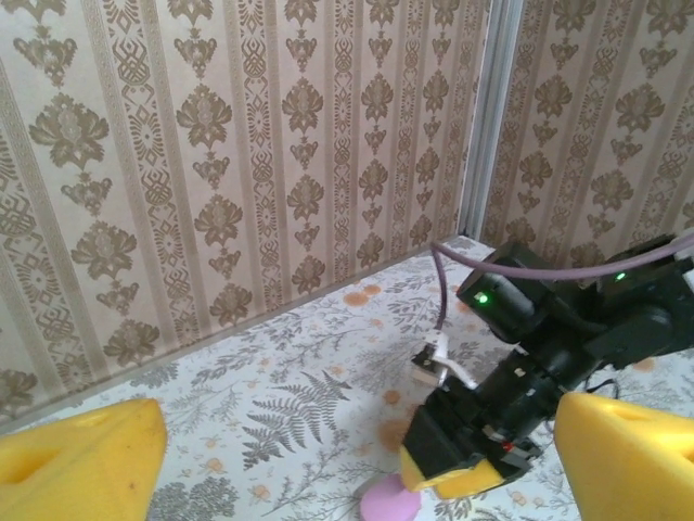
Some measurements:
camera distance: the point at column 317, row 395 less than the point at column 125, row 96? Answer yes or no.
no

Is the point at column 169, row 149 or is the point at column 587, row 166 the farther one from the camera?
point at column 587, row 166

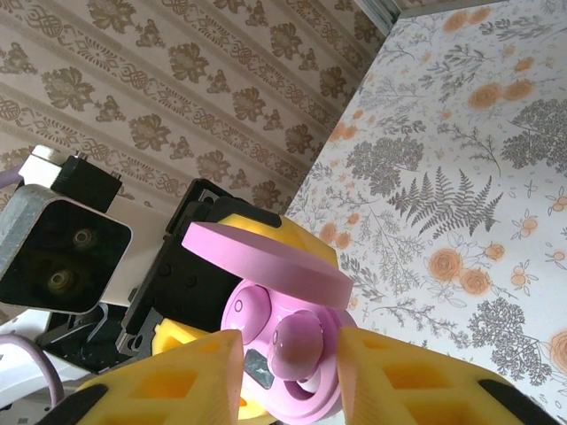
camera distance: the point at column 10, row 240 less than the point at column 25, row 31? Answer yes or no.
yes

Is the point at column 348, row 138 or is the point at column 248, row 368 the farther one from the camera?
point at column 348, row 138

